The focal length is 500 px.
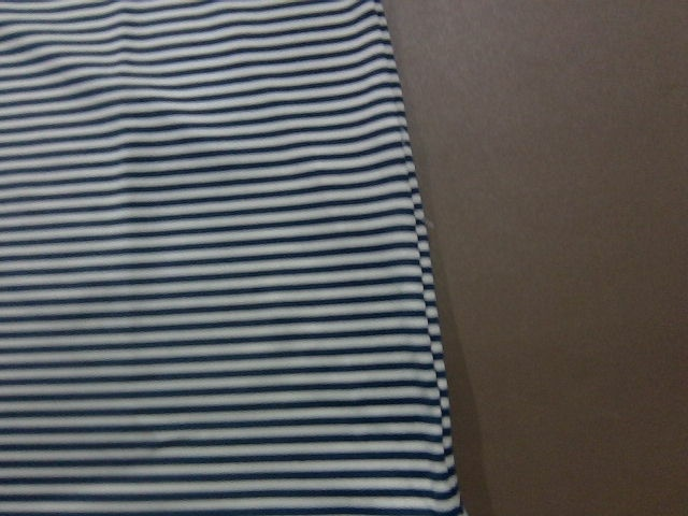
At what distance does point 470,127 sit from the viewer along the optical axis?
199 mm

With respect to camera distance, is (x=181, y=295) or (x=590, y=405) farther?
(x=181, y=295)

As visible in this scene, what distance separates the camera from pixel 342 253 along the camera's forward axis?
19.8 centimetres

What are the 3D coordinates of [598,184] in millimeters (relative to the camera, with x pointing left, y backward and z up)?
(-97, -191, 28)

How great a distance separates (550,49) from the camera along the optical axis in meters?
0.20

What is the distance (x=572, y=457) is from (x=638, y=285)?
68mm

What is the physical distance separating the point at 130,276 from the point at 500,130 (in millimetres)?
162

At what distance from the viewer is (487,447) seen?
0.594 ft

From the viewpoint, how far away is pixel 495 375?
0.18m

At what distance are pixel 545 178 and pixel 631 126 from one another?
0.130 feet

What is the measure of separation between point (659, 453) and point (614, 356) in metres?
0.04

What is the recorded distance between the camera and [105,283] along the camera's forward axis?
208 millimetres

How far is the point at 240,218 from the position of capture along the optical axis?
20.7 centimetres

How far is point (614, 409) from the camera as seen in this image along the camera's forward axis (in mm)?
180

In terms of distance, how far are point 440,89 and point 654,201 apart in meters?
0.09

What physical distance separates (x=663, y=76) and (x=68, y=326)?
0.26m

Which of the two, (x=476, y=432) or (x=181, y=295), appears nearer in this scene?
(x=476, y=432)

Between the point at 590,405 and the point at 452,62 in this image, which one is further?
the point at 452,62

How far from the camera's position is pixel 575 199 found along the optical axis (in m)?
0.19

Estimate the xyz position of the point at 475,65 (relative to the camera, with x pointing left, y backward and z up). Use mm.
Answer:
(-53, -202, 78)

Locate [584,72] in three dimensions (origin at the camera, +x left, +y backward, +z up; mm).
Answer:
(-95, -198, 73)
